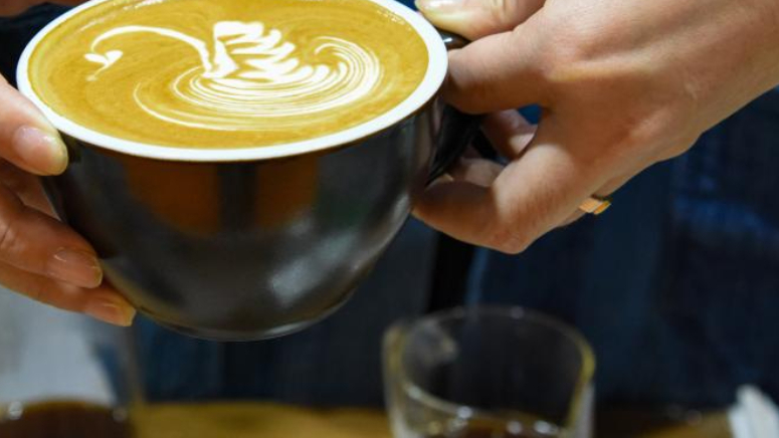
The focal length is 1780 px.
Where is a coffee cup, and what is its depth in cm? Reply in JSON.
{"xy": [237, 186], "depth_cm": 46.3}
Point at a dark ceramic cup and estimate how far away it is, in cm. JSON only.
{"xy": [251, 202], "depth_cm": 46.6}
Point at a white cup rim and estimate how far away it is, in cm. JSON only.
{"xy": [248, 153], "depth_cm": 46.1}
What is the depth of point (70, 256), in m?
0.50
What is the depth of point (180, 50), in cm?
53.1
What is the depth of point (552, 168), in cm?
52.6
